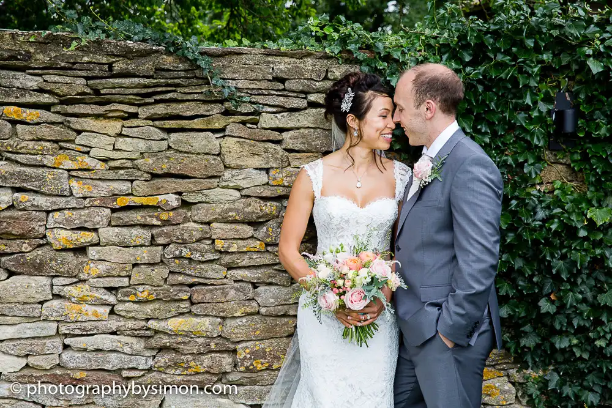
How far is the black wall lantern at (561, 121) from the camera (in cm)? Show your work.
Edge pixels: (566, 92), (561, 150)
Real span ≈ 39.3 cm
Span in pixels = √((566 - 561)² + (150 - 92)²) = 58 px
Focal length ≈ 490 px
Depth = focal length · real span / span in pixels = 490 · 39.3 / 58 = 332.0 cm
